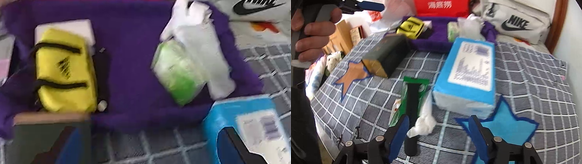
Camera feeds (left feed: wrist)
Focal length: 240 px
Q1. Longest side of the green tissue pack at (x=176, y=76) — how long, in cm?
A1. 8.3 cm

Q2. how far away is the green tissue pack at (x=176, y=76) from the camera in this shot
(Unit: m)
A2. 0.299 m

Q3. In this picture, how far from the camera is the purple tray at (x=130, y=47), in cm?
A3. 36.0 cm

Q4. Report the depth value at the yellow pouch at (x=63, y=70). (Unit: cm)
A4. 25.8 cm

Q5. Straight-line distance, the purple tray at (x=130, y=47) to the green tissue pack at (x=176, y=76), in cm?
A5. 9.7 cm

